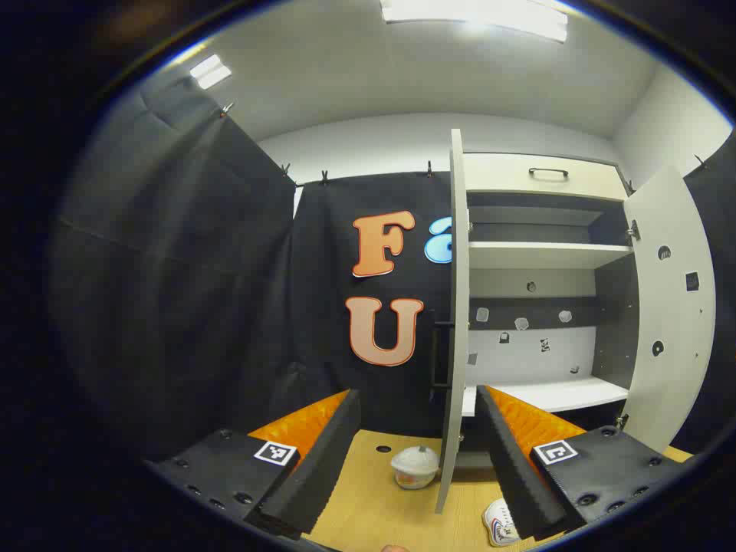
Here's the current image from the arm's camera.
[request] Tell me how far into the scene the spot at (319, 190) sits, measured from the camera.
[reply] 116.6 centimeters
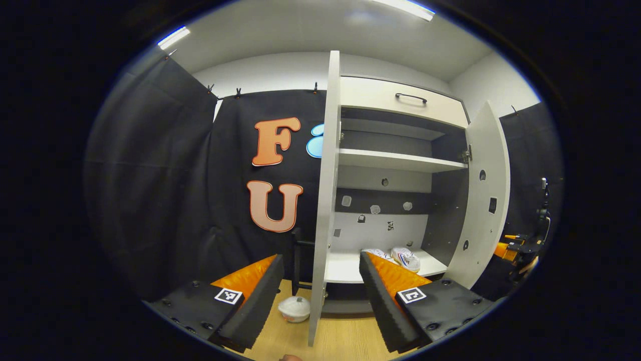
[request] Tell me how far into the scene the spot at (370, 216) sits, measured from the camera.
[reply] 70.3 centimeters
